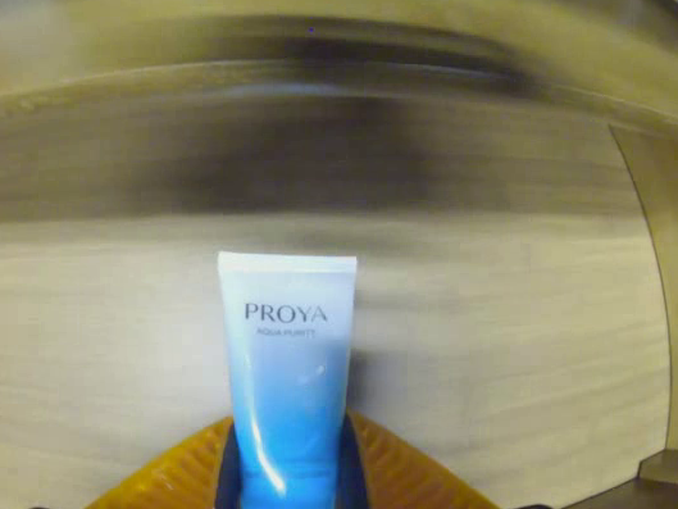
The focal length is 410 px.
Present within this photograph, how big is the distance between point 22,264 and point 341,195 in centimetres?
17.7

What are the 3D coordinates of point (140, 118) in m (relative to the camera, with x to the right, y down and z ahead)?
(-0.115, -0.093, 0.211)

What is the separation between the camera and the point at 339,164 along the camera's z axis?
8.53 inches

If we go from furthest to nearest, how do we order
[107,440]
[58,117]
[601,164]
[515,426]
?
[601,164] > [58,117] > [515,426] > [107,440]

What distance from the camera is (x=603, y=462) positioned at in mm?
166

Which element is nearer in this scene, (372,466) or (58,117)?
(372,466)

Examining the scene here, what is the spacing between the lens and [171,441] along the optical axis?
15.8 cm

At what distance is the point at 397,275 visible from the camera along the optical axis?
0.199 meters

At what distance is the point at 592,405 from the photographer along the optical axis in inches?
7.14

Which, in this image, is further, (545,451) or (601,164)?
(601,164)

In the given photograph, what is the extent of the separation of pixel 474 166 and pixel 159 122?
0.609 feet

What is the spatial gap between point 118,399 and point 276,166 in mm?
157

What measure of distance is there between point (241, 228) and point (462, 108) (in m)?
0.164

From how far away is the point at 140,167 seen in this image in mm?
201

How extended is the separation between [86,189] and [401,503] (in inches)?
8.62

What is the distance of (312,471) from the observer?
116mm

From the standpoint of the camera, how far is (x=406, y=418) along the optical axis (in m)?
0.171

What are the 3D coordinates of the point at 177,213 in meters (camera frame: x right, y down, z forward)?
(-0.081, -0.024, 0.196)

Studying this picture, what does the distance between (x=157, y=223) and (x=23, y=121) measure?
14.1cm

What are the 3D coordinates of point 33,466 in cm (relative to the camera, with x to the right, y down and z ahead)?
(-14.9, 12.3, 13.5)

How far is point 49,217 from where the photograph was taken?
183mm

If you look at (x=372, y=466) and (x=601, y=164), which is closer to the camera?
(x=372, y=466)

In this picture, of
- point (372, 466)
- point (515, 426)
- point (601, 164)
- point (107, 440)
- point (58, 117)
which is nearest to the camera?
point (372, 466)
